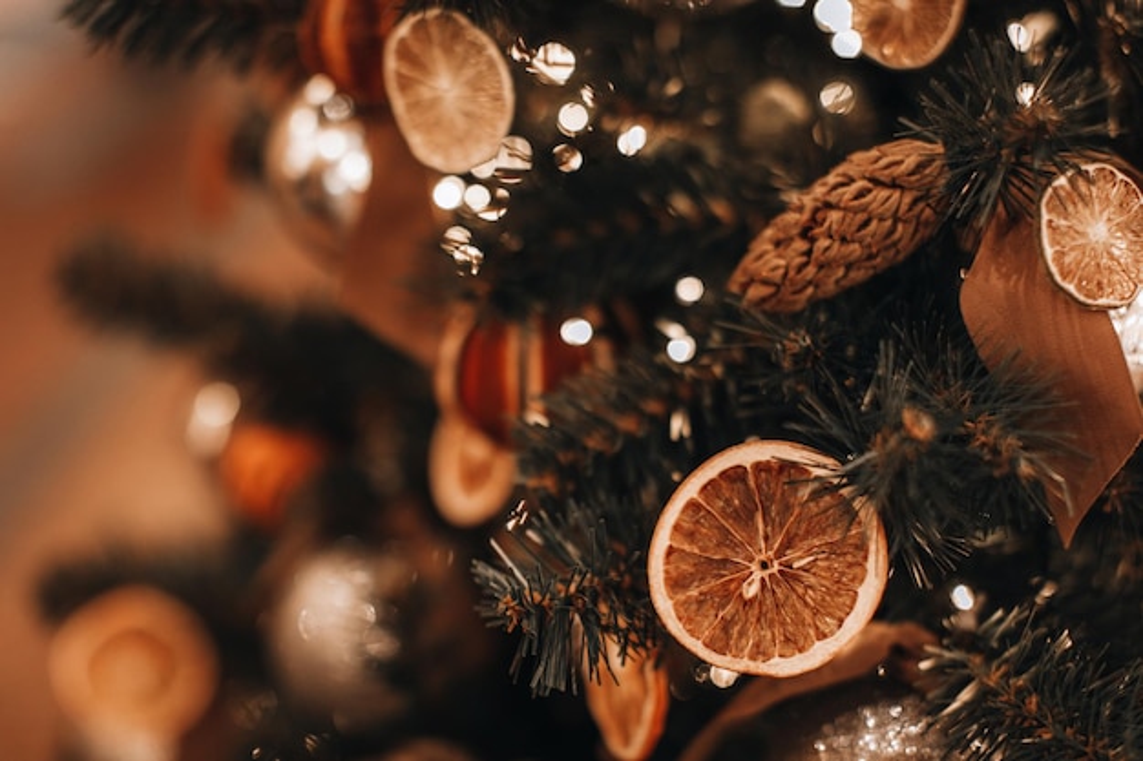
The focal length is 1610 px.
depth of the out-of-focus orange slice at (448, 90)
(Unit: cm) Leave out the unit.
55.5
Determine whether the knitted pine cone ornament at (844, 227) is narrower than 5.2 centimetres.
yes
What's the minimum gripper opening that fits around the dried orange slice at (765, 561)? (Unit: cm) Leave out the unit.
7.0
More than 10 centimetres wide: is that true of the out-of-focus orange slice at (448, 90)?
no
